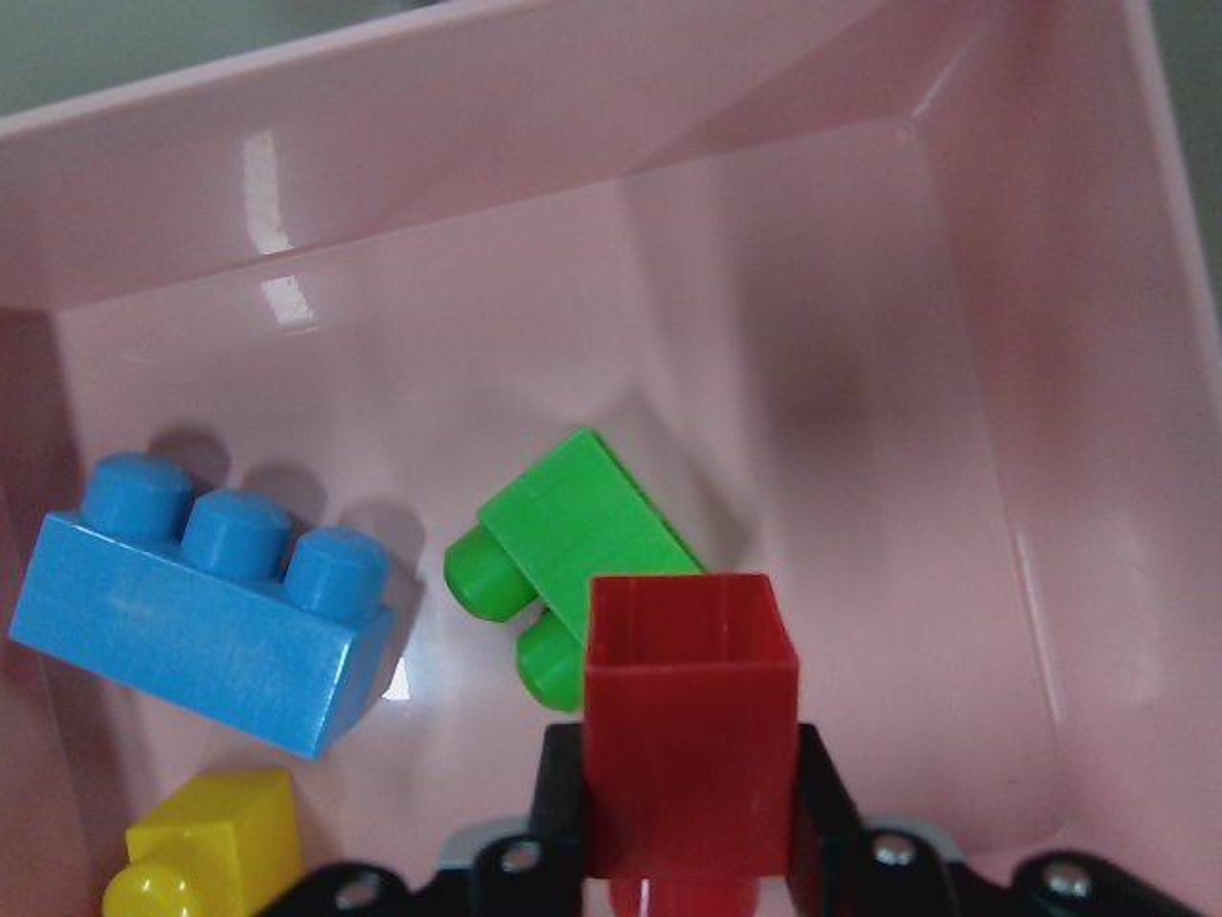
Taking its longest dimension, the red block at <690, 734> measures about 4.9 cm.
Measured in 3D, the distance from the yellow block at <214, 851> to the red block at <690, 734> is 17.1 cm.
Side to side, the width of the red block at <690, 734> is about 3.2 cm.
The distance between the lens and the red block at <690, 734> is 13.2 cm.
